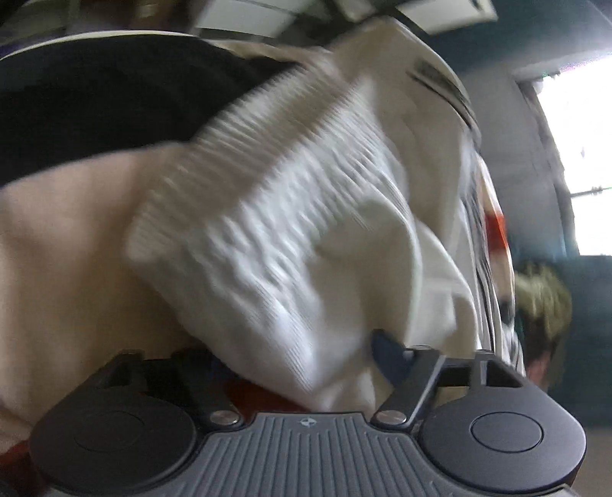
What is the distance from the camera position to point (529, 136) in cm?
109.7

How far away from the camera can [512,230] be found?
1.32 metres

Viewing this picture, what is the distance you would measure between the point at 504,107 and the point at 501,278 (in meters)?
1.31

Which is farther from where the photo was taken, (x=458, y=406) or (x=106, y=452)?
(x=458, y=406)

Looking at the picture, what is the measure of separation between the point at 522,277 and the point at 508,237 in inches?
9.57

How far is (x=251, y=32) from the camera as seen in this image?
87.7cm

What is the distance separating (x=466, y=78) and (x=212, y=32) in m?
1.39

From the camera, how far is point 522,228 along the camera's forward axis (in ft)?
4.22

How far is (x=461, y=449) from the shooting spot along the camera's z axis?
0.04m

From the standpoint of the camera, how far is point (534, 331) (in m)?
1.05

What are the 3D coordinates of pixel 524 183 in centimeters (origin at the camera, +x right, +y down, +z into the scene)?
(120.3, -46.5, 120.4)

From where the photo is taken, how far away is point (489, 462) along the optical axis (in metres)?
0.04

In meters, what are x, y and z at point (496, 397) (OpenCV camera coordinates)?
(0.052, 0.036, 0.060)

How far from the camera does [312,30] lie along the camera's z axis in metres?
1.19

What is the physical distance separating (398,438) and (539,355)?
1.60 meters

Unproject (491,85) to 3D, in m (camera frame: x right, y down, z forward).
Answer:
(1.047, -1.041, 1.134)

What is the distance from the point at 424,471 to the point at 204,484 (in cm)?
4.2

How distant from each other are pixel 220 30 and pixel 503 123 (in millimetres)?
1512

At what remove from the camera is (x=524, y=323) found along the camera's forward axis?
41.25 inches
